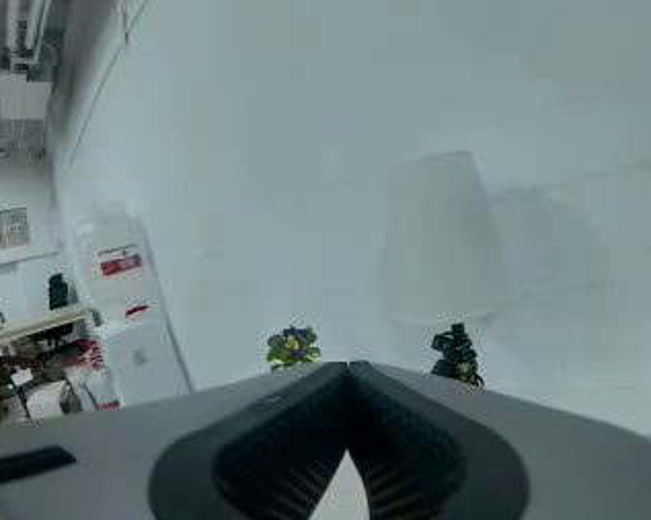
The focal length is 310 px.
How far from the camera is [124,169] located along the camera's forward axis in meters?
1.39

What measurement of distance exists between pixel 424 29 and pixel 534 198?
311 mm

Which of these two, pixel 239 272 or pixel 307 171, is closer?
pixel 307 171

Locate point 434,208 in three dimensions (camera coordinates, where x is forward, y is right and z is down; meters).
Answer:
(0.302, 0.111, -0.051)

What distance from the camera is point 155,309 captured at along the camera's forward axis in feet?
4.41

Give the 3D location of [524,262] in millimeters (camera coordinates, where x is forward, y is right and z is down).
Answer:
(392, 281, 10)

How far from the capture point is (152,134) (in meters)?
1.09

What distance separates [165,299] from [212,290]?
18.89 inches

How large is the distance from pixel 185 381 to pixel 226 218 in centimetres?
94.6

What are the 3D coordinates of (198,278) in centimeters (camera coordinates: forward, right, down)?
(103.4, -43.1, 6.9)

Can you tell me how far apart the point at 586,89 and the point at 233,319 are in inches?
38.55

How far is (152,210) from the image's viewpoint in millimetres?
1203

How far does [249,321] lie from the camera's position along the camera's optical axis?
2.877ft

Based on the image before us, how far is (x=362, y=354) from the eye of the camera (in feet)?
2.07

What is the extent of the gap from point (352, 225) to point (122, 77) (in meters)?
1.55

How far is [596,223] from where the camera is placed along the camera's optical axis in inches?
12.46

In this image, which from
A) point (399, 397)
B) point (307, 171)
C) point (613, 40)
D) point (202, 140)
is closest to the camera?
point (399, 397)

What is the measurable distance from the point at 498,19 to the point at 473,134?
176 mm

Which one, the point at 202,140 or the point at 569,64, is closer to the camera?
the point at 569,64

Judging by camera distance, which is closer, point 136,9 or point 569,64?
point 569,64

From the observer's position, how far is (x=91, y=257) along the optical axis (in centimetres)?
120.5

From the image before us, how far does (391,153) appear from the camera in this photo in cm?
48.3

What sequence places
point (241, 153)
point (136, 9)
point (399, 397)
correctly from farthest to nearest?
point (136, 9) → point (241, 153) → point (399, 397)
